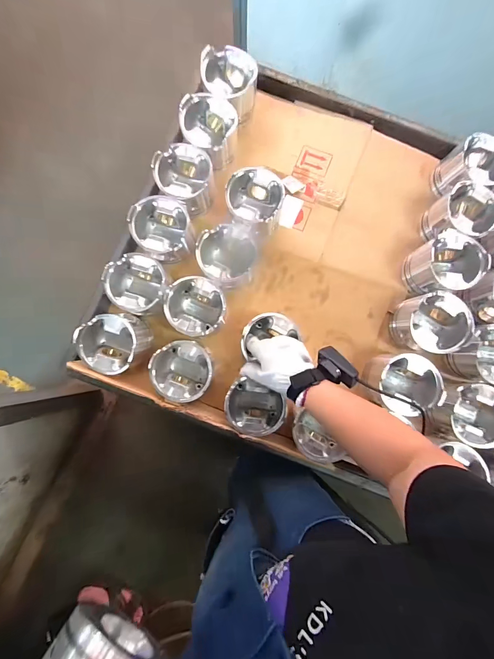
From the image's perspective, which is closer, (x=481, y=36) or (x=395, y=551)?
(x=395, y=551)

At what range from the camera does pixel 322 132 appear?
2.286ft

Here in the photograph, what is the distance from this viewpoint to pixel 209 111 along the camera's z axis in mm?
612

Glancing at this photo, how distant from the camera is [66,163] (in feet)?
3.940

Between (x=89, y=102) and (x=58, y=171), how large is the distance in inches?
11.33

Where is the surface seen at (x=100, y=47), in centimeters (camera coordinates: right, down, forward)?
(-53.2, -102.1, 110.4)

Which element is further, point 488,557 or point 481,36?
point 481,36

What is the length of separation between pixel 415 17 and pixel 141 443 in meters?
1.957

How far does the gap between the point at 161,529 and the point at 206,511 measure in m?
0.209

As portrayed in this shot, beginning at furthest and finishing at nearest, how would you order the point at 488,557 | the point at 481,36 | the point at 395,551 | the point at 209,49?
the point at 481,36 → the point at 209,49 → the point at 395,551 → the point at 488,557

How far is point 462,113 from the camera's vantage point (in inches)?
52.29

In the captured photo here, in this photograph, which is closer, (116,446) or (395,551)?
(395,551)

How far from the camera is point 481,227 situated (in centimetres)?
60.7

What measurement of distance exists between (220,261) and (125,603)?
1.311m

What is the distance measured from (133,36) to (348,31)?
787 millimetres

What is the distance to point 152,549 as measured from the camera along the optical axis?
133.9cm

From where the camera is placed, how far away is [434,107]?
1.334 metres

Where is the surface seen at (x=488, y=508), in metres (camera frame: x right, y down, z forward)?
(0.206, 0.153, 0.260)

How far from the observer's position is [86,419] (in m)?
1.213

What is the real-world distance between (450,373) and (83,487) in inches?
56.78

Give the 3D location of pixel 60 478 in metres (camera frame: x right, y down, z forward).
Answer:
(-0.768, 0.614, 1.251)

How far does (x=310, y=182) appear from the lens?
672mm

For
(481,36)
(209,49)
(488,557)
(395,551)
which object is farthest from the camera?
(481,36)
